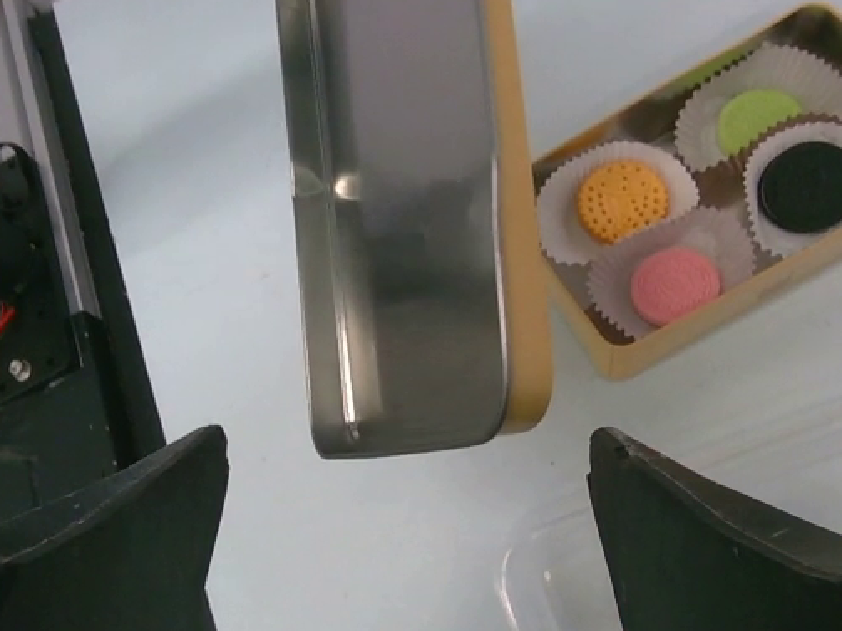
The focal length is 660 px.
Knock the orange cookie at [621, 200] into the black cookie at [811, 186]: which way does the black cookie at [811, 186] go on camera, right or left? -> right
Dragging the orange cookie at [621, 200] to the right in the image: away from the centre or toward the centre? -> away from the centre
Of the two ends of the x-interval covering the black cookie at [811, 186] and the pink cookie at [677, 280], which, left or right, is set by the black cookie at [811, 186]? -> right
